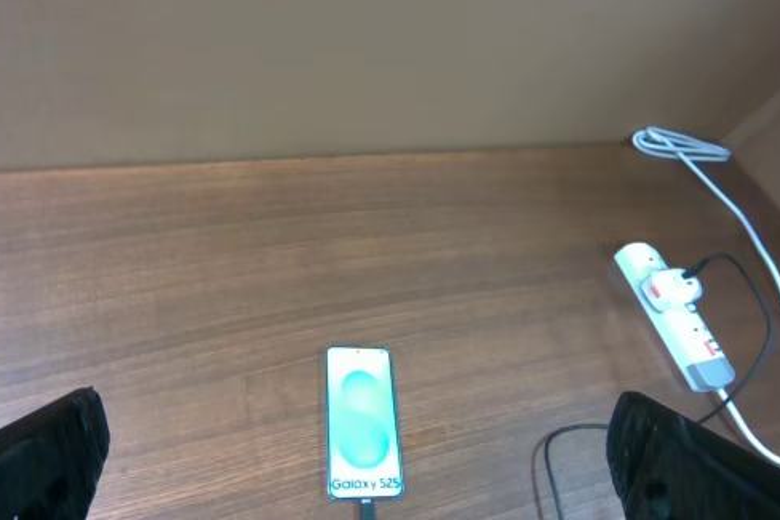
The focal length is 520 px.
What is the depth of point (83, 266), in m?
0.533
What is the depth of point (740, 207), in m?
0.874
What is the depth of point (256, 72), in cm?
56.3
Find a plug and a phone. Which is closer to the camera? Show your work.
Plug: pixel (672, 290), depth ≈ 64.5 cm
Phone: pixel (366, 464), depth ≈ 48.4 cm
Depths: 48.4 < 64.5
Answer: phone
